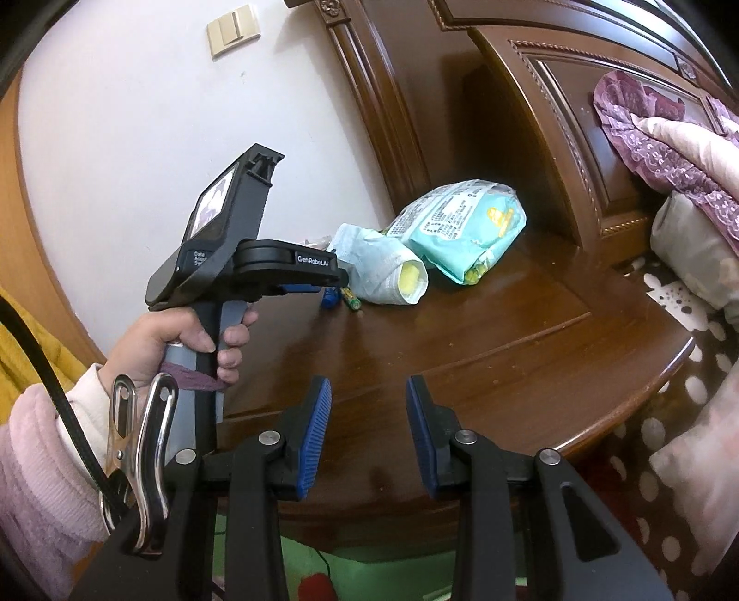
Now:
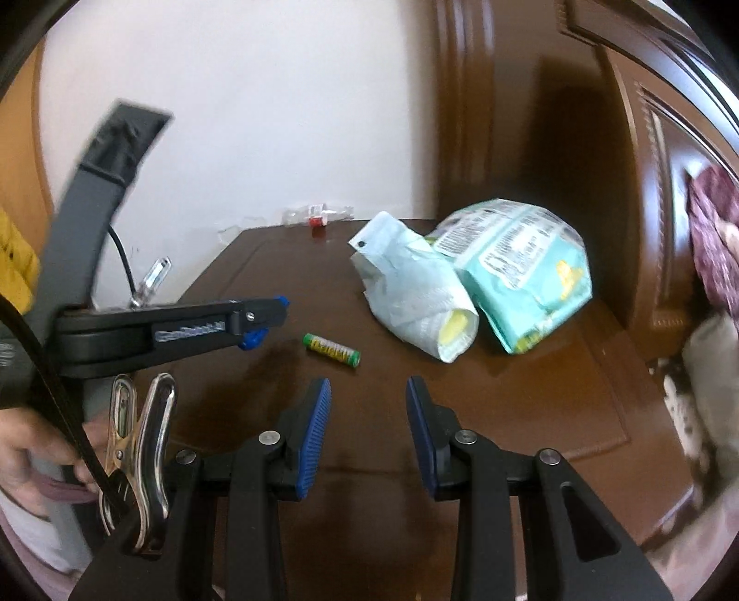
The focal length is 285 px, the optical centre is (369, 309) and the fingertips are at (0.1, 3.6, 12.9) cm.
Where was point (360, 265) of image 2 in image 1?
[338, 266]
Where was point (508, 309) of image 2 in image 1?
[451, 255]
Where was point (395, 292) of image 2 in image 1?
[364, 273]
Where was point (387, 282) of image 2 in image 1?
[357, 269]
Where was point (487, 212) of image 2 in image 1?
[426, 198]
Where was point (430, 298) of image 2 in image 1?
[386, 263]
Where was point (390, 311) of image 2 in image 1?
[364, 287]
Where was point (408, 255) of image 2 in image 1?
[366, 244]
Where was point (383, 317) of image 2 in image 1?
[361, 293]
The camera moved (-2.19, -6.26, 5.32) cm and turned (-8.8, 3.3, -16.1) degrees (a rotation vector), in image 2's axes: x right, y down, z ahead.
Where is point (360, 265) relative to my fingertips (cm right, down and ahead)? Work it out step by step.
Match in image 1: (338, 266)
Lens distortion: small
Without the rotation = (338, 266) rotated by (8.8, -3.3, 16.1) degrees = (340, 210)
Shift in y = 210 - 265 = -55 px
Pixels from centre = 210 - 309 = -99 px
Depth = (focal length · move down - pixels from centre · move ahead) / shift = (285 · (-6.26) - (-99) · 5.32) / (-55) = (-1784.1 - (-526.68)) / (-55) = -1257.42 / (-55) = 22.9 cm
Right of the camera = (x - centre x) · depth / focal length = (360 - 369) · 22.9 / 285 = -0.7 cm
Down from the camera = (y - centre y) · depth / focal length = (265 - 309) · 22.9 / 285 = -3.5 cm
From the fingertips = (right, down, depth) - fingertips = (-0.7, -3.5, 22.9) - (0.1, 3.6, 12.9) = (-0.8, -7.1, 10.0) cm
Between the fingers? no
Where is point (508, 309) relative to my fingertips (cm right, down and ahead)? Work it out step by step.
Match in image 1: (451, 255)
Lens distortion: small
Without the rotation = (451, 255) rotated by (8.8, -3.3, 16.1) degrees = (454, 233)
Shift in y = 233 - 309 = -76 px
Pixels from centre = 233 - 309 = -76 px
Depth = (focal length · move down - pixels from centre · move ahead) / shift = (285 · (-6.26) - (-76) · 5.32) / (-76) = (-1784.1 - (-404.32)) / (-76) = -1379.78 / (-76) = 18.2 cm
Right of the camera ≈ 9.7 cm
Down from the camera ≈ 0.0 cm
From the fingertips = (right, down, depth) - fingertips = (9.7, 0.0, 18.2) - (0.1, 3.6, 12.9) = (9.6, -3.6, 5.3) cm
Between the fingers? no
